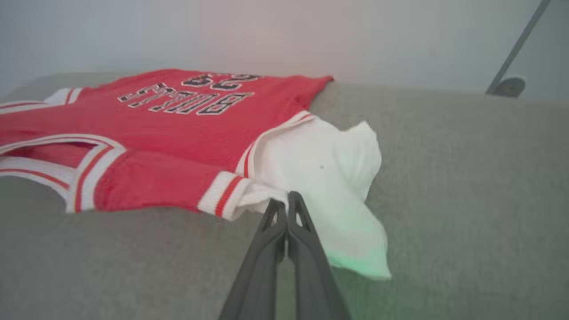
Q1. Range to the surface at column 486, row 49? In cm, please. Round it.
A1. 31 centimetres or so.

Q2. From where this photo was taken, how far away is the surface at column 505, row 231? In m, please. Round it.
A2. It's roughly 0.16 metres from the lens.

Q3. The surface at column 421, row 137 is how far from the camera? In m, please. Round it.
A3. It's about 0.23 metres away.

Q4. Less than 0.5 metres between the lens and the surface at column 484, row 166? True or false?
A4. true

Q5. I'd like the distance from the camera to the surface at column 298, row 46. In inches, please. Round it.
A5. The surface at column 298, row 46 sits about 15 inches away.

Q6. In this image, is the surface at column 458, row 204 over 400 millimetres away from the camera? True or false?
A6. false

